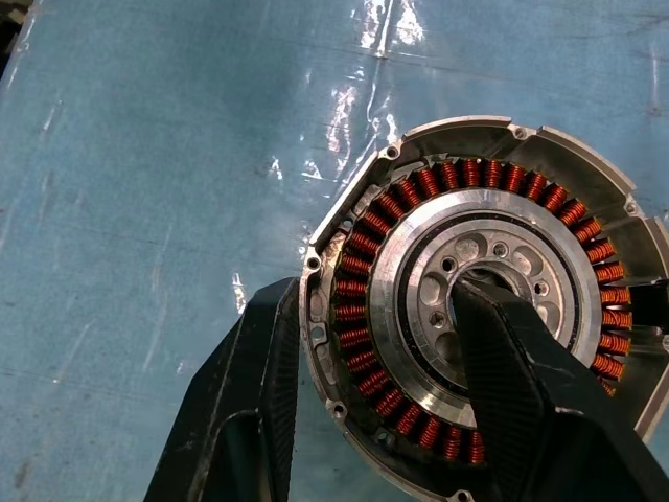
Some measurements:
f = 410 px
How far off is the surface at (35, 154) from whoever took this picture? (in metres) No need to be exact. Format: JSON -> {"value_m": 0.14}
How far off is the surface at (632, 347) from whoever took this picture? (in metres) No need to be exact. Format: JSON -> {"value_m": 0.11}
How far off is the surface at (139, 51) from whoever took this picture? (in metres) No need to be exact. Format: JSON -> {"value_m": 0.16}
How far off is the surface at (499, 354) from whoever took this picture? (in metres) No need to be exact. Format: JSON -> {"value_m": 0.08}
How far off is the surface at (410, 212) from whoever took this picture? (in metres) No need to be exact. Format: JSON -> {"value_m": 0.11}
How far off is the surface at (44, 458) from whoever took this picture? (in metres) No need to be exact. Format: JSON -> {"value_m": 0.12}
